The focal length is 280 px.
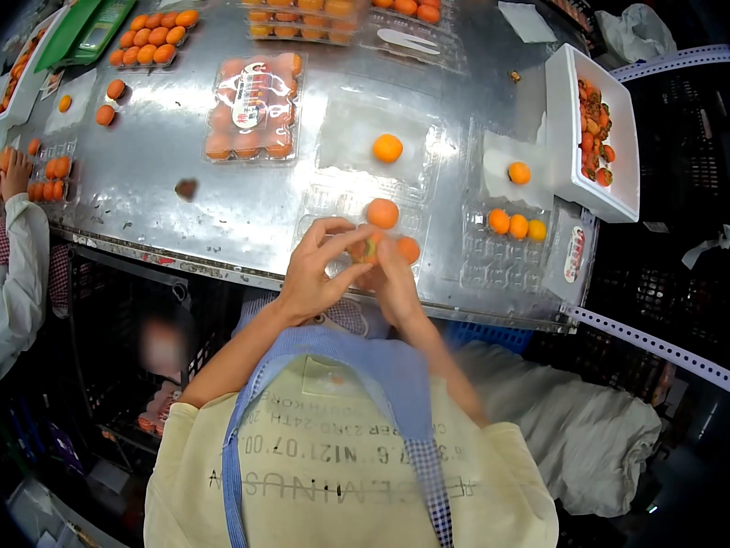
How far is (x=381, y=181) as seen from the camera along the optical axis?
1.576ft

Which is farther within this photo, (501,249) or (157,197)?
(501,249)

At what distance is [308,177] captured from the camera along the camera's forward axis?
0.461m

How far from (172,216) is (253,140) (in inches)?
8.07

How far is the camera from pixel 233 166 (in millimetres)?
430

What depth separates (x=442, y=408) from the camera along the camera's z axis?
24.5 cm

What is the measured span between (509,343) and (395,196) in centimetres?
125.9

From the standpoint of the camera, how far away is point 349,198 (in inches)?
18.76

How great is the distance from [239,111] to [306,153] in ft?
0.473

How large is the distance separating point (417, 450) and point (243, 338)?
23.8 centimetres

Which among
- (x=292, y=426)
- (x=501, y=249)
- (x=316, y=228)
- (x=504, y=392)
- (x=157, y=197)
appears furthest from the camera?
(x=504, y=392)

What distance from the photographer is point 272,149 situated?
404 mm

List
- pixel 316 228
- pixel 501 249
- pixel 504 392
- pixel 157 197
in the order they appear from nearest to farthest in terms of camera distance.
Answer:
pixel 316 228
pixel 157 197
pixel 501 249
pixel 504 392

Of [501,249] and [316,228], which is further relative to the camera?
[501,249]

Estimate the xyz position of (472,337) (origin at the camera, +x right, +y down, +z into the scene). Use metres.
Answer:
(0.548, 0.323, 1.339)

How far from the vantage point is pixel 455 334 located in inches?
51.32

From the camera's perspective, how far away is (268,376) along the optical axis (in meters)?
0.214

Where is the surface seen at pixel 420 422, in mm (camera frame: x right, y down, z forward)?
(47, 127, 214)

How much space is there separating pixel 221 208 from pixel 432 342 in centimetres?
40.3

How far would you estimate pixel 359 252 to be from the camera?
0.329 metres

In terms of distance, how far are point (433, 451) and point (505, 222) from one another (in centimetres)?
44.8

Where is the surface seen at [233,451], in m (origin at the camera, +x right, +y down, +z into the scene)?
(-0.104, 0.141, 0.172)

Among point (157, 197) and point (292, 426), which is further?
point (157, 197)
